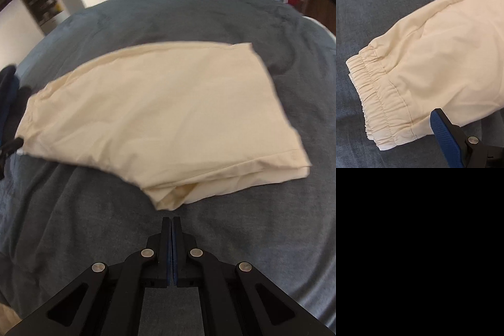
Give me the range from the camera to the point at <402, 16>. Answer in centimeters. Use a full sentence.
Relative to the camera, the point at <402, 16> sits at a depth of 23.3 cm.
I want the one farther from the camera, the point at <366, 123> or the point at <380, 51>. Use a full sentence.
Checking the point at <366, 123> against the point at <380, 51>, the farther from the camera turns out to be the point at <380, 51>.
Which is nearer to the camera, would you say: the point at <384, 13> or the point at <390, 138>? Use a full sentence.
Between the point at <384, 13> and the point at <390, 138>, the one more in the foreground is the point at <390, 138>.
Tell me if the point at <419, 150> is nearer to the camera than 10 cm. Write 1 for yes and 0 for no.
0
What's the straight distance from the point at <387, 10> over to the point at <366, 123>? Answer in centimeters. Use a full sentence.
The estimated distance from the point at <366, 123> to the point at <387, 10> is 20.2 cm.
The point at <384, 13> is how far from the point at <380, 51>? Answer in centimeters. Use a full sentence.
In the real scene, the point at <380, 51> and the point at <384, 13> are separated by 10.4 cm, point to point.
